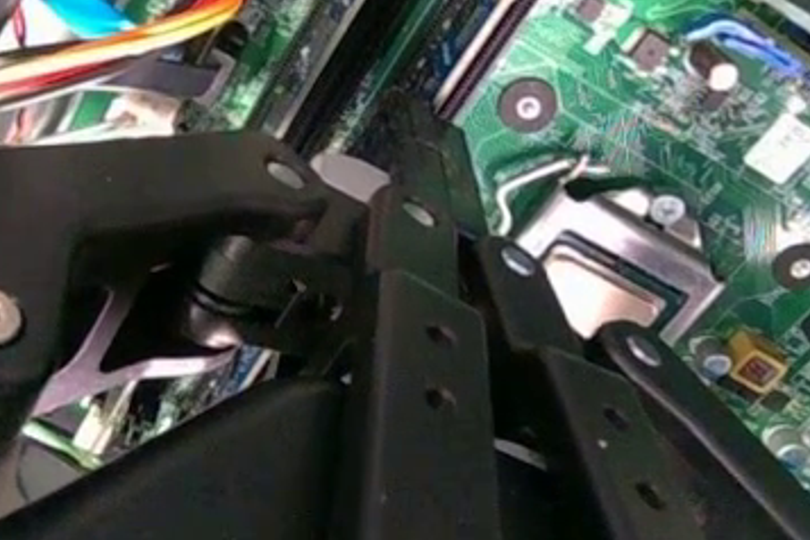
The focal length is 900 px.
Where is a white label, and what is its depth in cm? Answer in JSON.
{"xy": [788, 144], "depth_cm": 18.6}
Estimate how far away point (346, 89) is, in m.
0.178
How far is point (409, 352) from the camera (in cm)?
9.0
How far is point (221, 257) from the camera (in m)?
0.110
